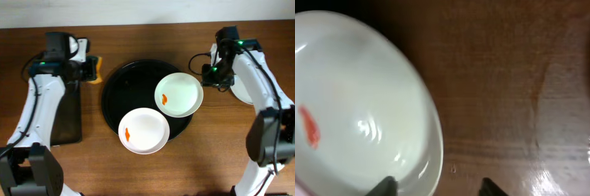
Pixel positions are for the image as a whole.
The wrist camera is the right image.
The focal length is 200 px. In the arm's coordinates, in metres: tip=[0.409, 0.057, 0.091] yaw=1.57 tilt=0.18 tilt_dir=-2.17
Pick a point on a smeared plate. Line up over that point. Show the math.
Smeared plate: pixel (344, 113)
Where the gripper would land: (453, 115)
Offset right in the picture: about -0.104 m
Offset up in the picture: about 0.000 m
Picture right, in the arm's axes = (cos(yaw), sin(yaw)) = (cos(1.57), sin(1.57)) = (0.001, 1.000)
Picture up, in the arm's axes = (-sin(yaw), cos(yaw)) = (-1.000, 0.001)
Move = offset right * picture right + offset up * picture up = -0.104 * (0.001, 1.000) + 0.000 * (-1.000, 0.001) = (0.000, -0.104) m
Goal = tip + move = (0.409, 0.057) + (0.000, -0.104) = (0.409, -0.047) m
Distance to move = sqrt(0.000^2 + (-0.104)^2) = 0.104 m
Lined up before moving (within 0.02 m)? 0.104 >= 0.02, so no
